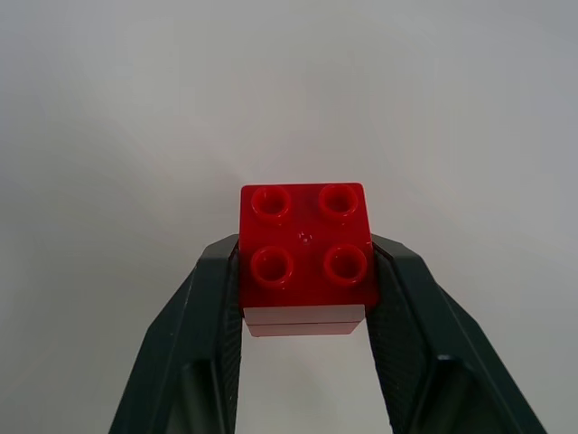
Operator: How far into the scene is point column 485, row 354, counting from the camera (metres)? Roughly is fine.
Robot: About 0.06 metres.
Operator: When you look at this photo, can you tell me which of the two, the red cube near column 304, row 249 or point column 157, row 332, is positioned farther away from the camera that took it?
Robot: the red cube near column 304, row 249
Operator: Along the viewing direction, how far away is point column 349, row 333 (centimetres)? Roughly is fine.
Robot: Its depth is about 10 centimetres.
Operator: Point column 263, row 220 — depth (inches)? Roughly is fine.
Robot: Point column 263, row 220 sits about 3 inches away.
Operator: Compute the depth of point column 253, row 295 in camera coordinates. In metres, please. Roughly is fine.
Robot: Estimated at 0.08 metres.
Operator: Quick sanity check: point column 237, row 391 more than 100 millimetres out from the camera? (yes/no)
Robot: no
